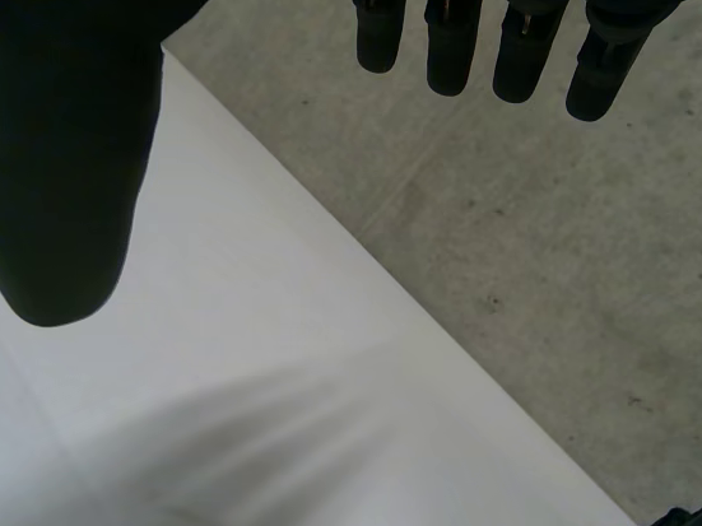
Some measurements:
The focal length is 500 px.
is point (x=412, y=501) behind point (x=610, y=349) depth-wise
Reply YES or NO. NO
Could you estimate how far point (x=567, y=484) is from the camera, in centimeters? 54.3 centimetres
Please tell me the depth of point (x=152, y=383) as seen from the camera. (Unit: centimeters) 26.8 centimetres
